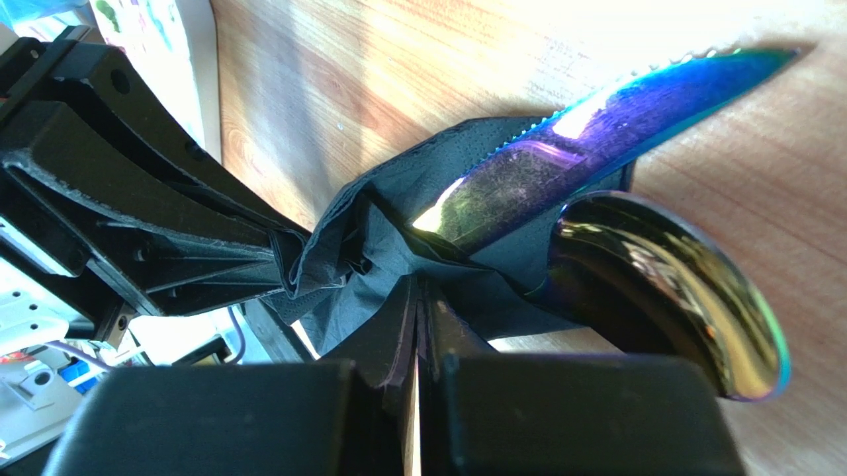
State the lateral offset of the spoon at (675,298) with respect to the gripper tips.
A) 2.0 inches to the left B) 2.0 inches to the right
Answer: B
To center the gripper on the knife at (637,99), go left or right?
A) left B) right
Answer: B
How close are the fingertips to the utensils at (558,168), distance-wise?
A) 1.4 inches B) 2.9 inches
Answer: B
